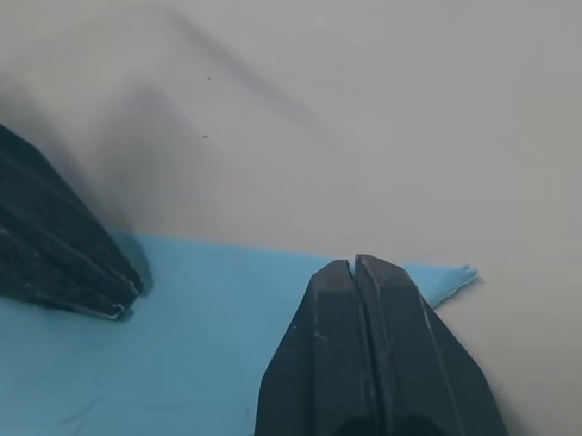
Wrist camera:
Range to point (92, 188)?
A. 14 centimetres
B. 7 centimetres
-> A
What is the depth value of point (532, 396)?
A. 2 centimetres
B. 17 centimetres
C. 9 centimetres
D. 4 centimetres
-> C
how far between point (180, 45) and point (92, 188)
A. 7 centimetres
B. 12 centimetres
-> A
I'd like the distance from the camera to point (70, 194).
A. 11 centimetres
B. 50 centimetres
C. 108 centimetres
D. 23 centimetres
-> A
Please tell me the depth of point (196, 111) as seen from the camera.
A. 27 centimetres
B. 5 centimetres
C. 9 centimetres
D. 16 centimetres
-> D
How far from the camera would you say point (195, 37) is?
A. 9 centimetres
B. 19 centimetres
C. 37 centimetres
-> B
